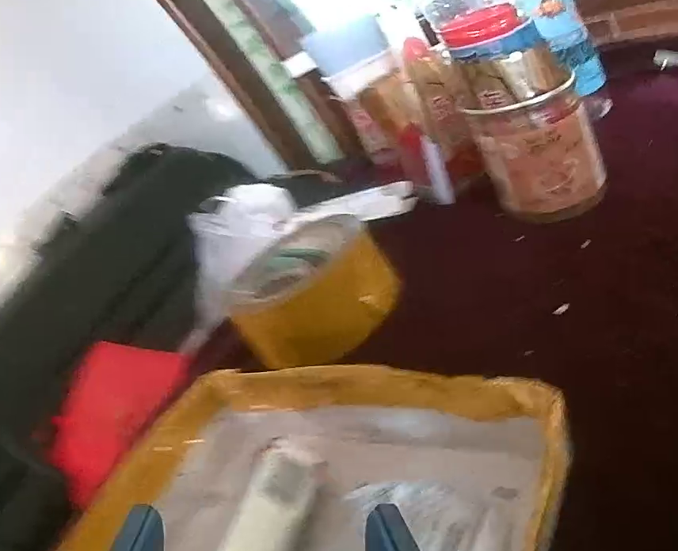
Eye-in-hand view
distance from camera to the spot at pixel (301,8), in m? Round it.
Approx. 1.44m.

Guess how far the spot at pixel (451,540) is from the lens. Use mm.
Approx. 155mm.

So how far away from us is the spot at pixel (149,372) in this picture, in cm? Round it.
Approx. 78cm.

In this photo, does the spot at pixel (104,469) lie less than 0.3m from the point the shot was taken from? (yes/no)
No.

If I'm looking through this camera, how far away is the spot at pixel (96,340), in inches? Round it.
Approx. 41in.

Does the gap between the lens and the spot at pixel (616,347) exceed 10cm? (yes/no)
Yes.

